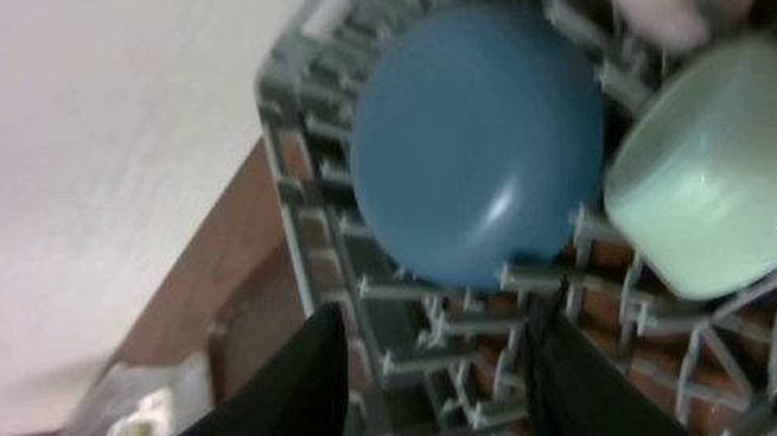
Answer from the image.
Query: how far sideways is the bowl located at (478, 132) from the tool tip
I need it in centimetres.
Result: 2.9 to the right
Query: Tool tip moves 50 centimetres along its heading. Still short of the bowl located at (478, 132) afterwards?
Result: nope
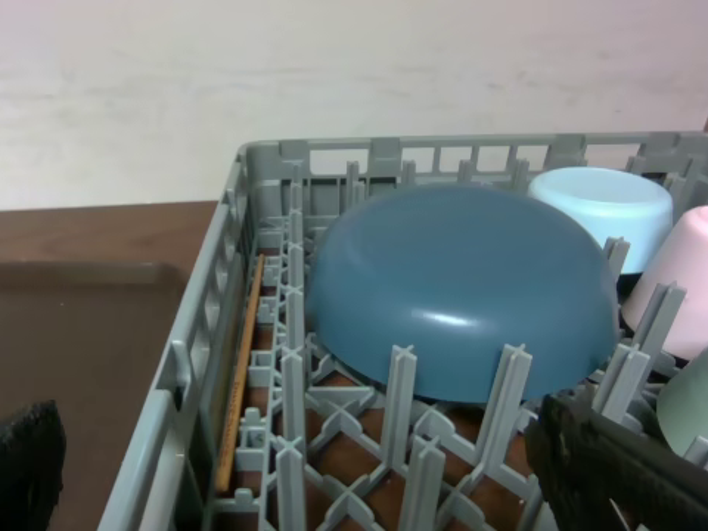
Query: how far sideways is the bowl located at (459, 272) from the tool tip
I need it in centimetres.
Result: 9.5 to the right
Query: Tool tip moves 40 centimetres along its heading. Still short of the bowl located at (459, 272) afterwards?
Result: nope
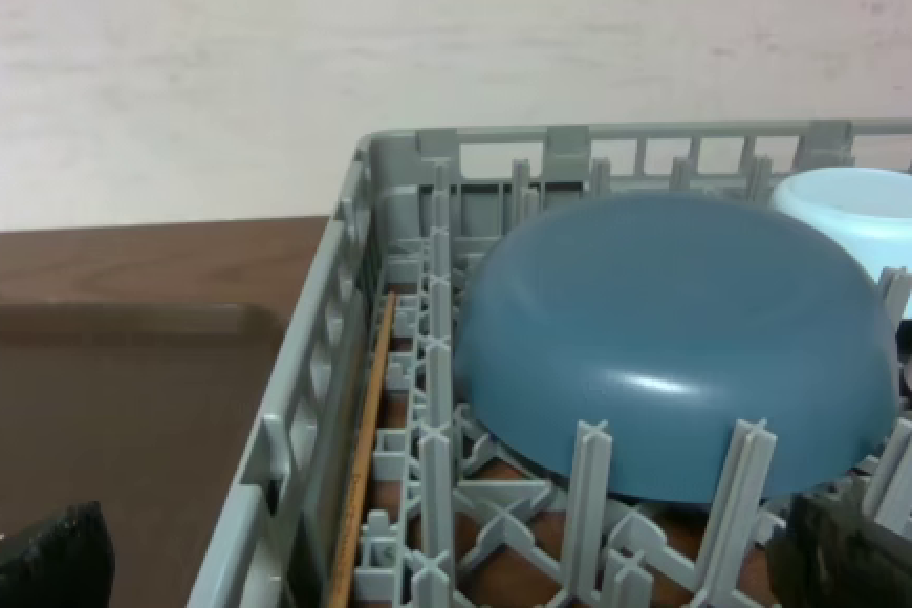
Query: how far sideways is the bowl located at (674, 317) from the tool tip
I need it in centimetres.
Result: 9.4 to the right
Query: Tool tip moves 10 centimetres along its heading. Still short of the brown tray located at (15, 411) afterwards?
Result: yep
